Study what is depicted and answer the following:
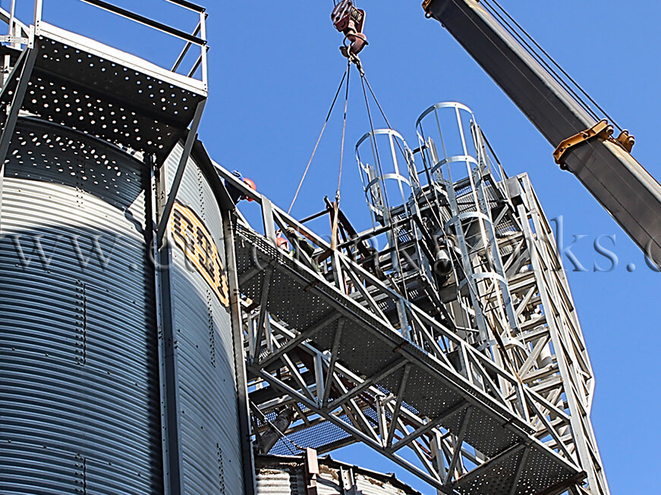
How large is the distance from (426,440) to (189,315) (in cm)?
992

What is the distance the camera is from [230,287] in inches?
628

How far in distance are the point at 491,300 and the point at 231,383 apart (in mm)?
11146

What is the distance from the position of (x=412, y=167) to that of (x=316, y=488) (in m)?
10.2

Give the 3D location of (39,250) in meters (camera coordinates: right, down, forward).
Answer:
(-3.30, 0.03, 12.24)

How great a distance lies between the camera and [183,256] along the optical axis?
14.2m

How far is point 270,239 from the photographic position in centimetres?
1803

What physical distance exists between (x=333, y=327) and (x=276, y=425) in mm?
4712

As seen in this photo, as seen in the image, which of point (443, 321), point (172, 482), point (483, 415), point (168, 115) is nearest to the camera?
point (172, 482)

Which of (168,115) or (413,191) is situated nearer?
(168,115)

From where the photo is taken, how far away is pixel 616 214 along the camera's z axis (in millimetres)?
17314

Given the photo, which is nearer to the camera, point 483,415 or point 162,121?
point 162,121

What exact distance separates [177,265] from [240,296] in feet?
16.5

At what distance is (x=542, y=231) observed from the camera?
2618 cm

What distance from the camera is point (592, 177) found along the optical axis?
18.2 metres

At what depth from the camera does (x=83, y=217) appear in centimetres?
1301

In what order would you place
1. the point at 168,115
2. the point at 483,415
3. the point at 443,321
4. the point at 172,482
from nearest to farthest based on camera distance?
the point at 172,482
the point at 168,115
the point at 483,415
the point at 443,321

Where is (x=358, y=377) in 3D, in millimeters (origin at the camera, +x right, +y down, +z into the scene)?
(558, 2591, 21178)

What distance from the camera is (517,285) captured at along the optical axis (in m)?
24.7

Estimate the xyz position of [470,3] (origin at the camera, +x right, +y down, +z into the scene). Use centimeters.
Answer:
(295, -514, 2236)

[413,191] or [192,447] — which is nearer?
[192,447]

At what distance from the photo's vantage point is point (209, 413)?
1333 cm

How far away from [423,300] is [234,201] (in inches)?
314
